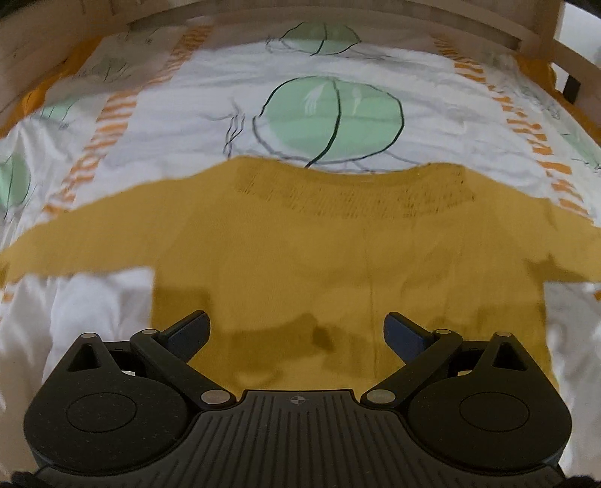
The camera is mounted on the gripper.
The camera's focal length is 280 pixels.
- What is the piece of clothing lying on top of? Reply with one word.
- Sheet
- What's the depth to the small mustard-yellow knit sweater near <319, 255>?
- 25.4 cm
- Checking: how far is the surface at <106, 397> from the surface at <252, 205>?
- 25.2 cm
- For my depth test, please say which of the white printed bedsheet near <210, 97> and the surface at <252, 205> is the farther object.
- The white printed bedsheet near <210, 97>
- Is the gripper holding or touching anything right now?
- No, it looks open and empty.
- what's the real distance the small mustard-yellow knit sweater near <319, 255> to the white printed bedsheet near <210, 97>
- 36.4 cm
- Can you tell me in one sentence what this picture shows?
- A mustard-yellow long-sleeved top is spread out on a white sheet with green and orange printed designs, inside a wooden frame, with a black two-fingered gripper in the foreground.
